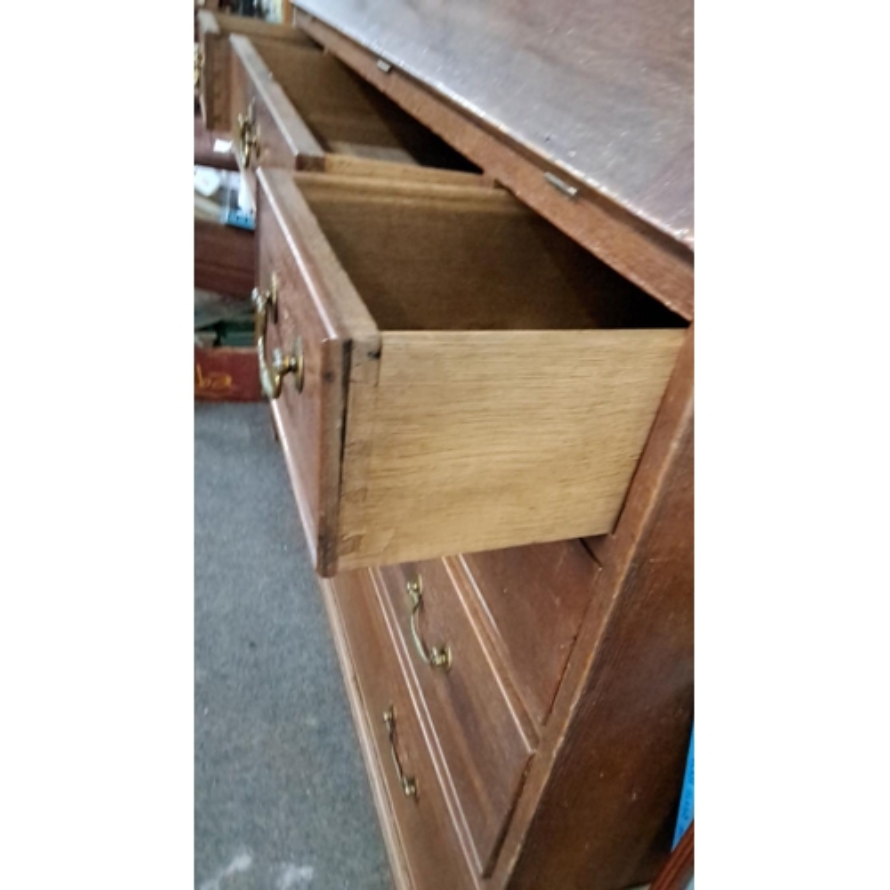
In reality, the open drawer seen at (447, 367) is 32cm wide.
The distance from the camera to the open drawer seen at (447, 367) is 80cm.
